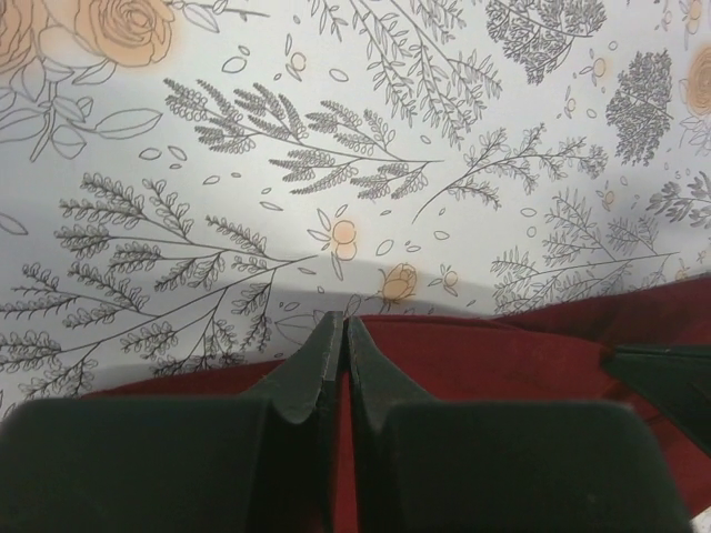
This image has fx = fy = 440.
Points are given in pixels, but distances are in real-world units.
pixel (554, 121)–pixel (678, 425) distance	0.169 m
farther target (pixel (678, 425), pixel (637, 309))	Pixel (637, 309)
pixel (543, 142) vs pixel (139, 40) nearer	Pixel (139, 40)
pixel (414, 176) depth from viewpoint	0.191 m
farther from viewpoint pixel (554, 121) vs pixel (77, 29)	Pixel (554, 121)
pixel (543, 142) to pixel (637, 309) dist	0.132 m
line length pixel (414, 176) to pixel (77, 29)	0.130 m
